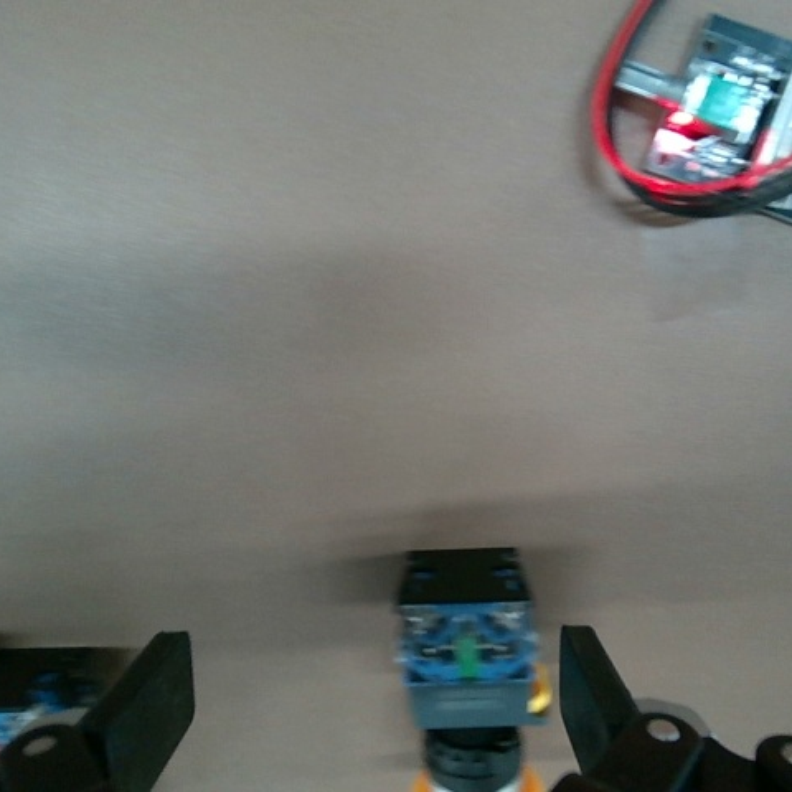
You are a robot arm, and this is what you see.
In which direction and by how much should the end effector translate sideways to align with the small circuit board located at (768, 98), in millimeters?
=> right: 89 millimeters
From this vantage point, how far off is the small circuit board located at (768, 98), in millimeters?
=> 143 millimeters
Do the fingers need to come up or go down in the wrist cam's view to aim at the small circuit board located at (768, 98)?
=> up
